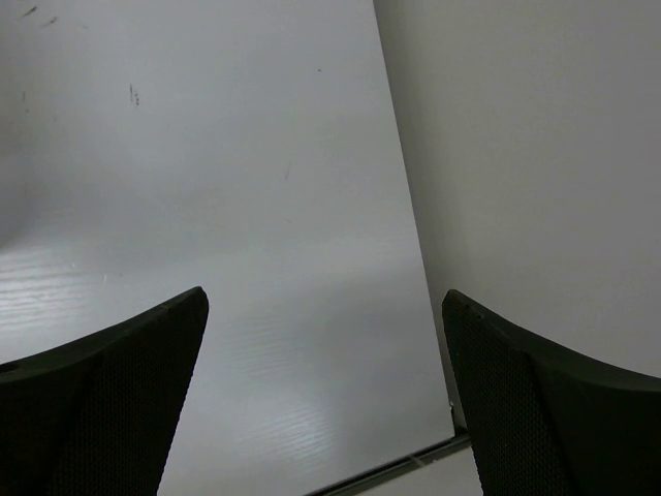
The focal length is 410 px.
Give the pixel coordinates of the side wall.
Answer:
(537, 155)

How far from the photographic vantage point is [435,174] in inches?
15.81

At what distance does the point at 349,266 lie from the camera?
36.1 centimetres

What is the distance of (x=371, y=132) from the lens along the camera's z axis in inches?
15.15

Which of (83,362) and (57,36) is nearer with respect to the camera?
(83,362)

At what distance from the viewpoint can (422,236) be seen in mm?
401

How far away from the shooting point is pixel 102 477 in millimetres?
85

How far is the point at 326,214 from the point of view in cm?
35.9

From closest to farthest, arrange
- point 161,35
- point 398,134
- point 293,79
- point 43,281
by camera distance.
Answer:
point 43,281, point 161,35, point 293,79, point 398,134

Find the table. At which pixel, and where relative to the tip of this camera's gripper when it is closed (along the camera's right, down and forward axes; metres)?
(207, 207), offset (-0.099, -0.049, 0.172)

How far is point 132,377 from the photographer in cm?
9.6

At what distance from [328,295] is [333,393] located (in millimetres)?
83

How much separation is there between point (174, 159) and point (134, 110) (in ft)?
0.154

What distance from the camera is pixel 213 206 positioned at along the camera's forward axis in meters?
0.323

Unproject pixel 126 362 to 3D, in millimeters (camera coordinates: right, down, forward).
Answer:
(-49, 27, 93)

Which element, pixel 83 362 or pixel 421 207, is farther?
pixel 421 207

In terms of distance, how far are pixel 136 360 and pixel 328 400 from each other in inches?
10.50

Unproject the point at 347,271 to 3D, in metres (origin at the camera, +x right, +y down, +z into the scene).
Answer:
(0.007, 0.023, 0.360)

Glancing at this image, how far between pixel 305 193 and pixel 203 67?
133mm
